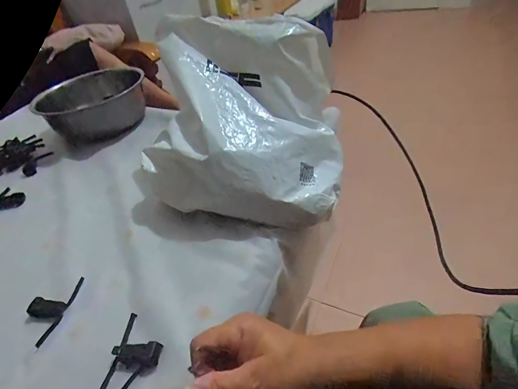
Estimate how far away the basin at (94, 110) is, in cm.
70.7
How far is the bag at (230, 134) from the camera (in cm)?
44.5
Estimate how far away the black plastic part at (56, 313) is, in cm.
36.5
